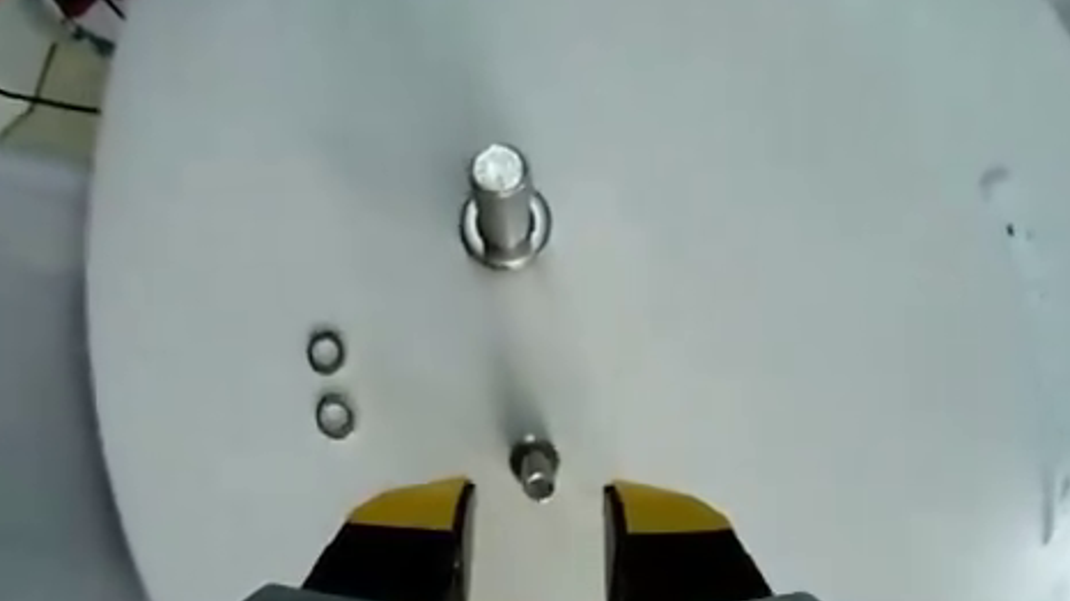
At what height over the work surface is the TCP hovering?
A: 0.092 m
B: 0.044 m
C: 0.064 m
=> C: 0.064 m
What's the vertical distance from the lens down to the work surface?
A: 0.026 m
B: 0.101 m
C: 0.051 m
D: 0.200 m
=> D: 0.200 m
